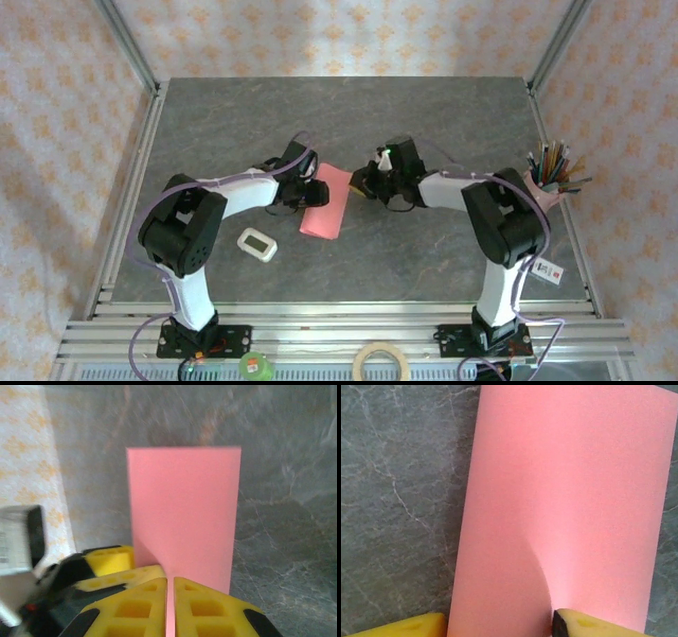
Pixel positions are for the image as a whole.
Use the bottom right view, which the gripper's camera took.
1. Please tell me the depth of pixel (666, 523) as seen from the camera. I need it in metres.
Its depth is about 0.127 metres.
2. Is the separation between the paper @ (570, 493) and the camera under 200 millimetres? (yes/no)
yes
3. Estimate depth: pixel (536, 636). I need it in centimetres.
It's roughly 8.8 centimetres from the lens.
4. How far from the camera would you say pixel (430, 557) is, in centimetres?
Approximately 8.9 centimetres.
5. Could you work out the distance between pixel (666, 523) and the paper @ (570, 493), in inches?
2.2 inches or so.
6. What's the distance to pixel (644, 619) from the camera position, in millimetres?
I'd say 125 millimetres.
